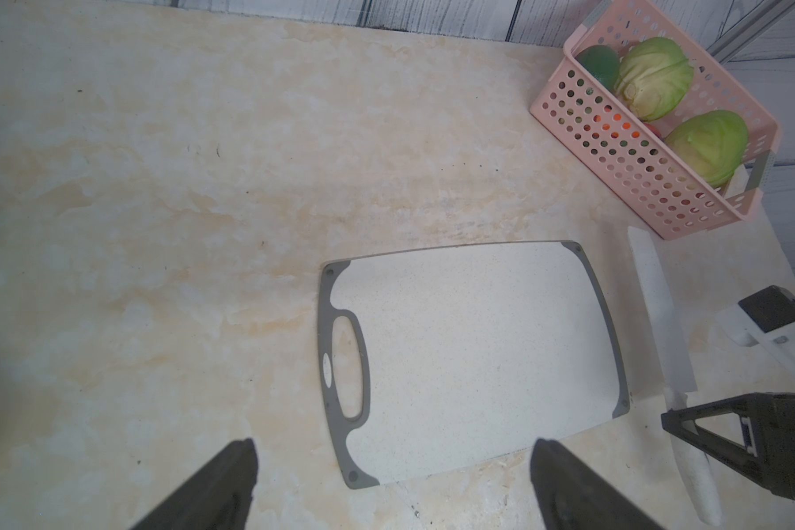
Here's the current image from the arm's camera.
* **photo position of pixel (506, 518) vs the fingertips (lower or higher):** lower
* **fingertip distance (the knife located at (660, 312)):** 39 cm
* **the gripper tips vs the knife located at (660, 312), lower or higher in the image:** lower
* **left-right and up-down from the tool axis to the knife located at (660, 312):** right: 31 cm, then down: 10 cm
